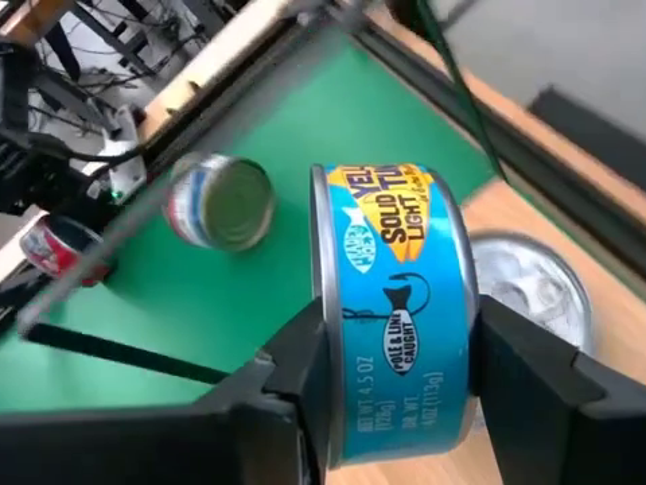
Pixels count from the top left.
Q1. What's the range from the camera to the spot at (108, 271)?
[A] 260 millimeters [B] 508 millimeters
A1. [B]

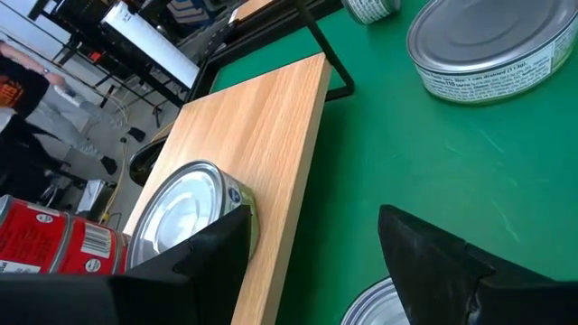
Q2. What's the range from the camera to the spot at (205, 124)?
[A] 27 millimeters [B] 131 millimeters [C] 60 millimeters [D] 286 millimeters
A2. [D]

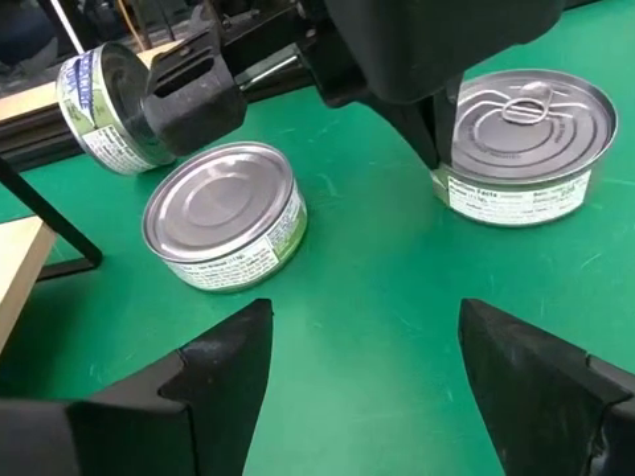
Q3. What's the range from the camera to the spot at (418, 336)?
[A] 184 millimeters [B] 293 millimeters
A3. [A]

